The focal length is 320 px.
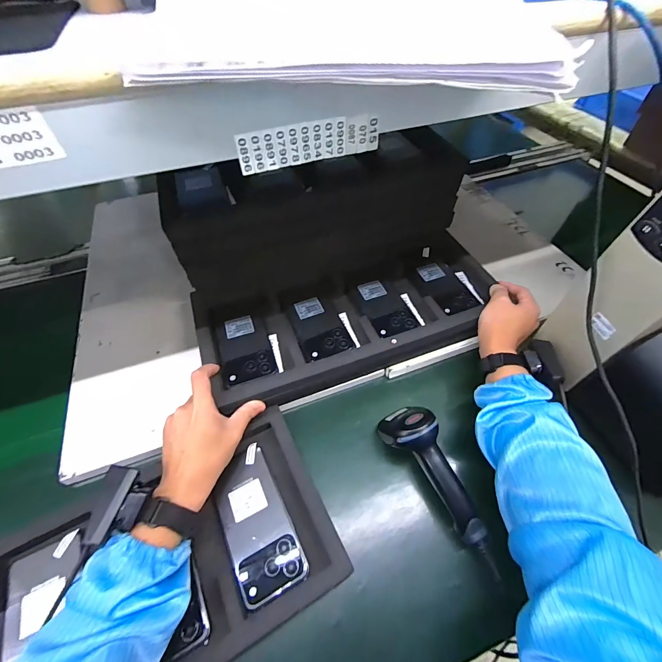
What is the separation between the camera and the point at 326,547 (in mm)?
368

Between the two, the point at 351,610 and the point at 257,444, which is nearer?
the point at 351,610

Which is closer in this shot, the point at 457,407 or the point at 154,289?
the point at 457,407

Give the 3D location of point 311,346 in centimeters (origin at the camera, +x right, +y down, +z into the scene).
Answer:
(-2.8, 2.3, 47.1)

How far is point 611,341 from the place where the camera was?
0.390 m

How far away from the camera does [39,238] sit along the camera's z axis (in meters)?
1.753

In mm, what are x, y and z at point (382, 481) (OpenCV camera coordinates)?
(70, 206, 436)

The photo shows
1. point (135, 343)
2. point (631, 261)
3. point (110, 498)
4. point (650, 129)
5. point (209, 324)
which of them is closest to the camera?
point (110, 498)

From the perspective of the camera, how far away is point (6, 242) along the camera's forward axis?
163.3 centimetres

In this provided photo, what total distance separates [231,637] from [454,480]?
28.8cm

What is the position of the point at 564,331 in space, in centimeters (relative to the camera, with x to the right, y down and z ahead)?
(33.4, 0.1, 45.7)

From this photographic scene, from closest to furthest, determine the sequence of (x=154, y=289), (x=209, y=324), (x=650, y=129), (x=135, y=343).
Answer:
(x=209, y=324) < (x=135, y=343) < (x=154, y=289) < (x=650, y=129)

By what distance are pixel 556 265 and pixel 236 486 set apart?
2.329ft

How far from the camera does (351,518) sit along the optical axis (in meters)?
0.406

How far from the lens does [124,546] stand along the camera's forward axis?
0.989 ft

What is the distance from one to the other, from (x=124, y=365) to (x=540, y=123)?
1.427 metres

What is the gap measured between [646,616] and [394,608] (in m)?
0.237

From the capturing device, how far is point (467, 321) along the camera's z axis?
1.589ft

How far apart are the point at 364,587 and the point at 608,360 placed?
40.4 cm

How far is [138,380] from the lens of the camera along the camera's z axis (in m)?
0.497

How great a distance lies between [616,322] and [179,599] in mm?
551

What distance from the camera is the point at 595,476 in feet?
1.019

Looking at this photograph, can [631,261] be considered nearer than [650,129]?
Yes
